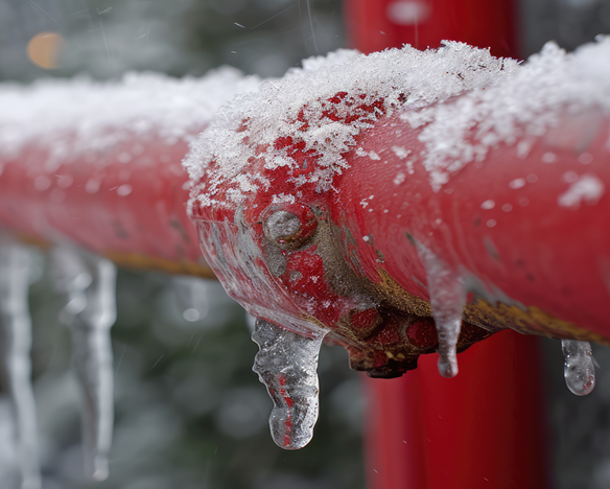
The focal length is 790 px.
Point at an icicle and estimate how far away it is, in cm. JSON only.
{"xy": [90, 346], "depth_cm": 25.8}
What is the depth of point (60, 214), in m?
0.206
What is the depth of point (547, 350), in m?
0.281
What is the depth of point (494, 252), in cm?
13.2
